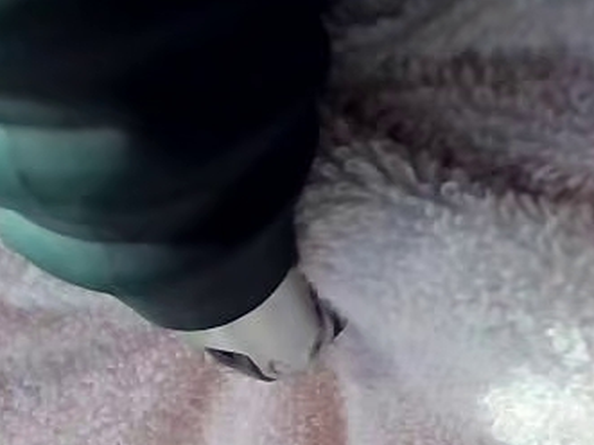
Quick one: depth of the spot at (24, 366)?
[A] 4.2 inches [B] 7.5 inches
A
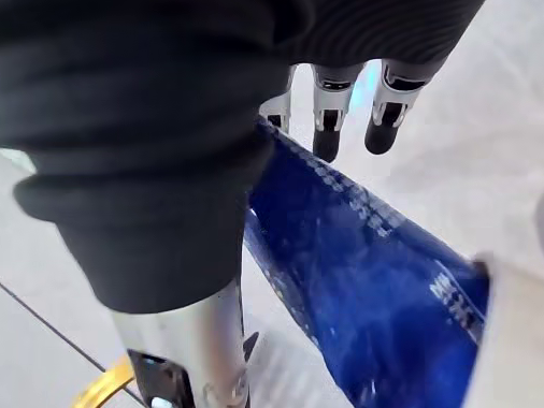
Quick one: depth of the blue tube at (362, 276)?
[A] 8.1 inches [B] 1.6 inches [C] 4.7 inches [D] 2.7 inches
D
